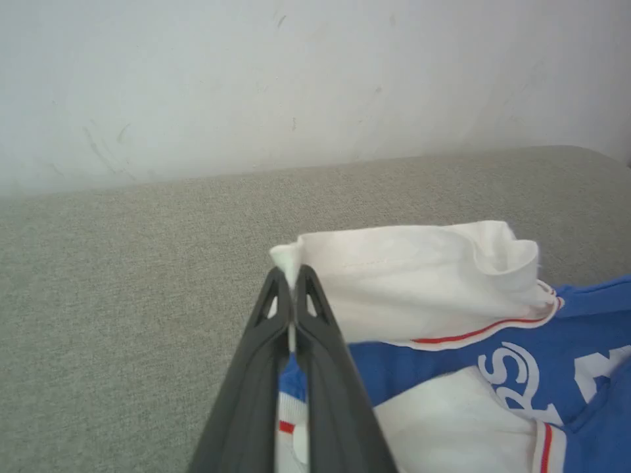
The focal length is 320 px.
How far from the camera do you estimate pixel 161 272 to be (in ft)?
0.79

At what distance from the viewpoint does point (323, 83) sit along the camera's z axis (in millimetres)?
440

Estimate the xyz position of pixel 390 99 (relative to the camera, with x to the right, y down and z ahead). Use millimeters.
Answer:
(113, -210, 494)

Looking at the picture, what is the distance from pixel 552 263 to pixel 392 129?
334 mm

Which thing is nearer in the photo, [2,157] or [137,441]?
[137,441]

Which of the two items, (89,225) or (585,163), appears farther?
(585,163)

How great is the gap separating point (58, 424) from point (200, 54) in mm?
368

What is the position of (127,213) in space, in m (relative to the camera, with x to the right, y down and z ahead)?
(-0.172, -0.021, 0.288)

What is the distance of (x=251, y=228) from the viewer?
282mm

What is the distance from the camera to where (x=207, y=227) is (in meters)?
0.28

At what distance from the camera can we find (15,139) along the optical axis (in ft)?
1.18

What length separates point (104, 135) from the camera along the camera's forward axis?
0.39 meters

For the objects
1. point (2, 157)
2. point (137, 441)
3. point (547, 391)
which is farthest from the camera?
point (2, 157)

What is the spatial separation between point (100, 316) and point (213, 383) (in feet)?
0.30

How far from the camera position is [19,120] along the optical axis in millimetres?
346

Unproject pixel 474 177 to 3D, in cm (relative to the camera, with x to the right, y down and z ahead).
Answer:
(18.0, -6.7, 37.3)

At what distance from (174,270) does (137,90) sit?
25.6 cm

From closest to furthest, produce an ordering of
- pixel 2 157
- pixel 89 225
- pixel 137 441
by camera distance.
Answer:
pixel 137 441 → pixel 89 225 → pixel 2 157

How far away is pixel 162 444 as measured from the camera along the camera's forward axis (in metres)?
0.17

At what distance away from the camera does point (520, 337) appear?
0.23 meters

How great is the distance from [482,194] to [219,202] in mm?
272

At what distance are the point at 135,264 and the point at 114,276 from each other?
0.02m

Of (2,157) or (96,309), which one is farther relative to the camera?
(2,157)
